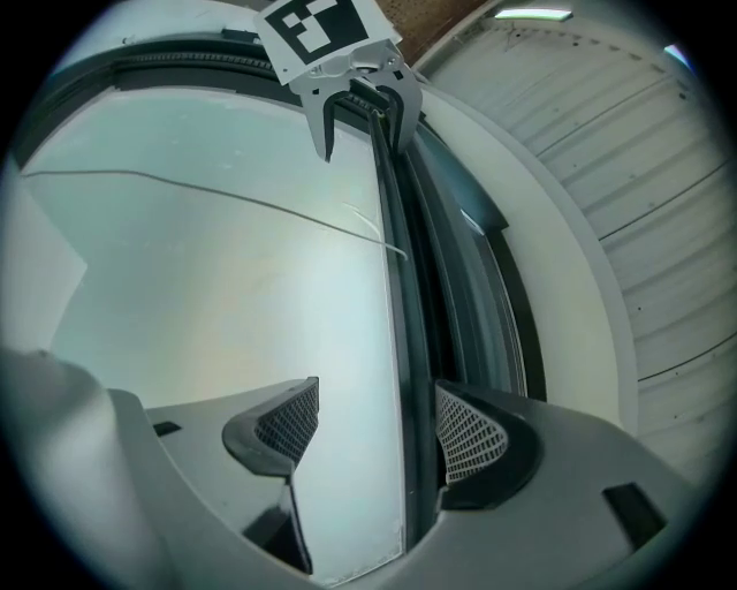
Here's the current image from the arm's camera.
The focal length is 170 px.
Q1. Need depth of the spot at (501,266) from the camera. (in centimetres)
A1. Approx. 66.5cm

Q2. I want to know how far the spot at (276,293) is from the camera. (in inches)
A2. Approx. 5.6in

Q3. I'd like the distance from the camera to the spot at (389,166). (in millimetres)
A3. Approx. 185mm

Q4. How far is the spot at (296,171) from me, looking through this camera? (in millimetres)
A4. Approx. 198mm

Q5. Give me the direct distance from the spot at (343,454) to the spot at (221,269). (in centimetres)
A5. Approx. 19.6cm

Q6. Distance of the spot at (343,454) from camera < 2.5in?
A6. No

